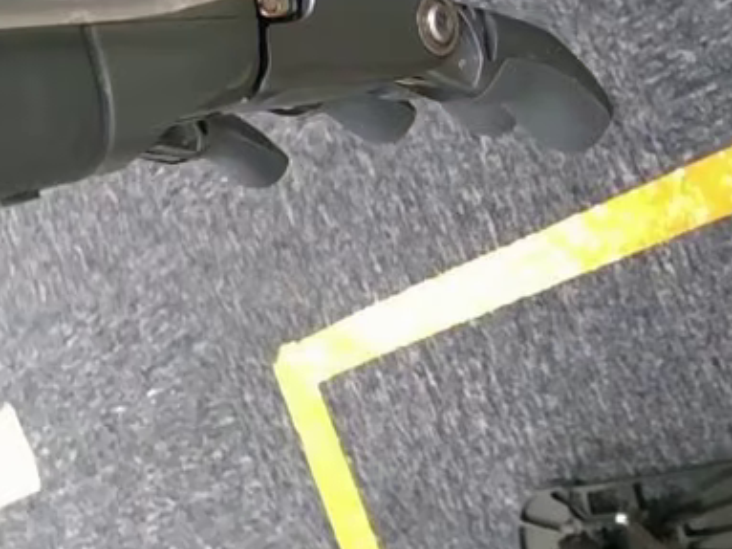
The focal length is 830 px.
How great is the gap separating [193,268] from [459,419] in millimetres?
306

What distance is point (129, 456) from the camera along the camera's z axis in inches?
34.82

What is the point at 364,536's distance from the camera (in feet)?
2.450

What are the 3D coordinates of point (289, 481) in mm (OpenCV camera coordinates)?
(-74, 199, 783)

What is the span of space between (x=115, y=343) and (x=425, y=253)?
37.7 cm

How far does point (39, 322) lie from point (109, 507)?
0.733ft

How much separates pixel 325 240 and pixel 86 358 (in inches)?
13.23

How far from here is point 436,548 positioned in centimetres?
71.0

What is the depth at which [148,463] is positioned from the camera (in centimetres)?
87.3

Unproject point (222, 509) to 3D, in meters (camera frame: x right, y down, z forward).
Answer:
(-0.146, 0.240, 0.827)

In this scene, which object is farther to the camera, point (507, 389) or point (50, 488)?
point (50, 488)

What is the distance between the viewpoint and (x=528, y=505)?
656 millimetres

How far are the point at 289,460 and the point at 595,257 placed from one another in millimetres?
349

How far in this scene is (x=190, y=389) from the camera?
83.3 cm

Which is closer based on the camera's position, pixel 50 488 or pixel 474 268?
pixel 474 268

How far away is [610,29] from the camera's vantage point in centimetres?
60.6

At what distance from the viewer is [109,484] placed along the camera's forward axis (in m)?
0.904

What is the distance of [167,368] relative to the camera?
2.774 ft

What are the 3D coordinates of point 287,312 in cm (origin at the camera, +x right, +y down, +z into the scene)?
(-7.2, 3.7, 76.7)

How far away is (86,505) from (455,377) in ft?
1.617
